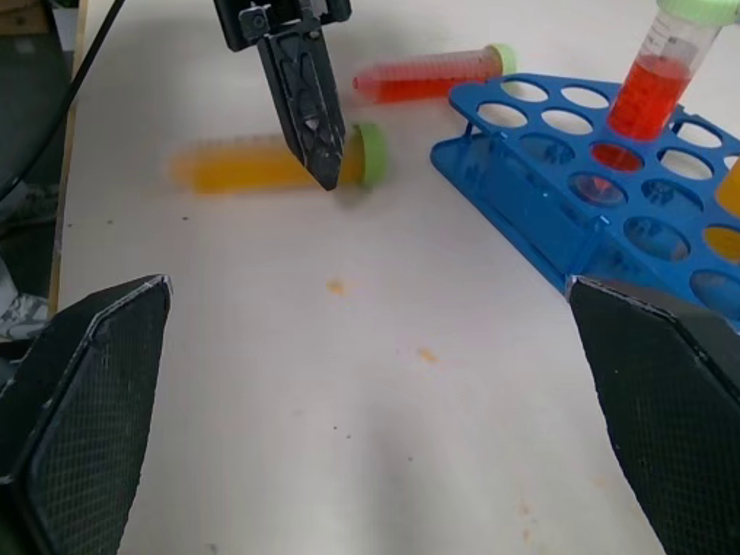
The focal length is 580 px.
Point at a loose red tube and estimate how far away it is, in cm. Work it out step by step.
Pixel: (427, 73)
Edges: (355, 91), (514, 64)
Size in the image = sqrt((514 - 355)^2 + (91 - 64)^2) = 161 px
True size: about 11.1 cm
Depth = focal length * true size / size in the image = 580 * 11.1 / 161 = 40.0 cm
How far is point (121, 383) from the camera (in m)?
0.076
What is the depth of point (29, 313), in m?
1.076
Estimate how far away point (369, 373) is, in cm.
23.3
